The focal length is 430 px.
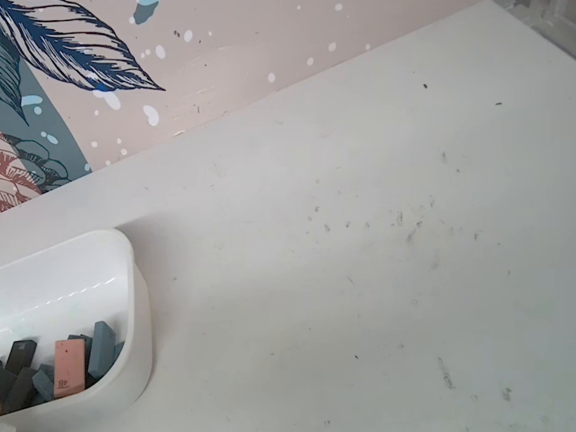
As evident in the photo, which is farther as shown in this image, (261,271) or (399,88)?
(399,88)

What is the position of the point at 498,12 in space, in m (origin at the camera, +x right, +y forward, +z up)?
(0.210, 0.558, 0.199)

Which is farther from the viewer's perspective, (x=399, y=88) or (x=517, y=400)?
(x=399, y=88)

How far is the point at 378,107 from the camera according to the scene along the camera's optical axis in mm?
504

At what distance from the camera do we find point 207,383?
0.337 metres

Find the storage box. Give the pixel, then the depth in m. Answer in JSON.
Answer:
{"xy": [132, 304], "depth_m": 0.318}

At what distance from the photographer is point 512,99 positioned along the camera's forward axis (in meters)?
0.470

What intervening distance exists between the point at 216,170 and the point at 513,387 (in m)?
0.327

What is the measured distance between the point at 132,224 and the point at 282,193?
172 millimetres

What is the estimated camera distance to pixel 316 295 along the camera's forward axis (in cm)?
37.4

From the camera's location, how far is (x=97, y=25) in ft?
1.625

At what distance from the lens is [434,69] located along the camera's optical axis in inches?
20.56

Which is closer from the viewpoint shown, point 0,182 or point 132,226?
point 132,226

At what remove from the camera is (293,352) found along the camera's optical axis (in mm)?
345

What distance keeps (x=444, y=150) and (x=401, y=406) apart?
0.229m

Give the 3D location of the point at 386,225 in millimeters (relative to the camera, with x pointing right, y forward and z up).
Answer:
(78, 407, -10)

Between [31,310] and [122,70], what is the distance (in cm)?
30.4

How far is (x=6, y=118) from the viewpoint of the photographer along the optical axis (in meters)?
0.513
